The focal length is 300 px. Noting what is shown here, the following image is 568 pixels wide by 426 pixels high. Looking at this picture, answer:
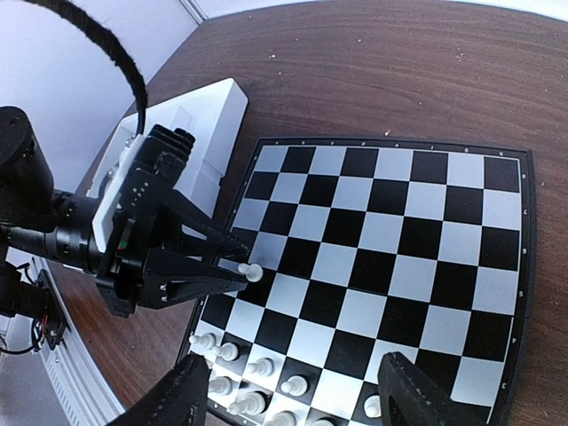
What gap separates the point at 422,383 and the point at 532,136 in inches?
10.60

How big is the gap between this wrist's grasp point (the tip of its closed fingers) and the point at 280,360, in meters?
0.139

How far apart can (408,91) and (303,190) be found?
0.535 ft

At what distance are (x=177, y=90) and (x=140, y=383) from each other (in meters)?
0.494

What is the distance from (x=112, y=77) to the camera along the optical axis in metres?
0.579

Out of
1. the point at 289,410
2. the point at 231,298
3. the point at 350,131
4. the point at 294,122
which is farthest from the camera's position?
the point at 294,122

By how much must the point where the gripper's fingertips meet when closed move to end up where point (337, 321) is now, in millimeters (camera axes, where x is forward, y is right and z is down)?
(120, 35, 28)

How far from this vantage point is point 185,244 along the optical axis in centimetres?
23.9

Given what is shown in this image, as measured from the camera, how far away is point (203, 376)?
0.301 feet

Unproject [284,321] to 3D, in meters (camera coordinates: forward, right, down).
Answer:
(0.229, -0.003, 0.089)

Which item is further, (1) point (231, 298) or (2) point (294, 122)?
(2) point (294, 122)

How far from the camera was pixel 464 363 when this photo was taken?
161 millimetres

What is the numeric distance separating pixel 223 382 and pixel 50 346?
1.295 ft

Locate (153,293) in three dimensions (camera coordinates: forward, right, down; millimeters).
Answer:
(190, -94, 58)

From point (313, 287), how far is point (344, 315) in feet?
0.112

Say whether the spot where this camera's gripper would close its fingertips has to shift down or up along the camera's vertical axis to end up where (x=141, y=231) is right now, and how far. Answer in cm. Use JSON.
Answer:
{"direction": "up", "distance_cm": 4.1}

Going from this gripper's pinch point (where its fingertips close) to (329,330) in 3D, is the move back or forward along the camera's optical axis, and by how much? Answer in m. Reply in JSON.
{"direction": "forward", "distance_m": 0.119}

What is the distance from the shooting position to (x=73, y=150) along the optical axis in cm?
54.9

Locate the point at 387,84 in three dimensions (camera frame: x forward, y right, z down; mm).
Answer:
(312, 113, -143)

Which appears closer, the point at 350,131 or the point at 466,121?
the point at 466,121

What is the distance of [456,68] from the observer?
11.05 inches

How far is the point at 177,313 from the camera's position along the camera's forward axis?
0.975 ft

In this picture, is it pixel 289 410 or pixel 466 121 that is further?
pixel 466 121

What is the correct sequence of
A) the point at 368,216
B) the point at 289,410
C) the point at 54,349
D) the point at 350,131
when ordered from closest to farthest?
the point at 289,410 → the point at 368,216 → the point at 350,131 → the point at 54,349

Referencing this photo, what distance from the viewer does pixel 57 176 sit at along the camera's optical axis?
0.530 meters

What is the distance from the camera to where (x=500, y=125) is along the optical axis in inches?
9.19

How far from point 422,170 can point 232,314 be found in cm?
20.4
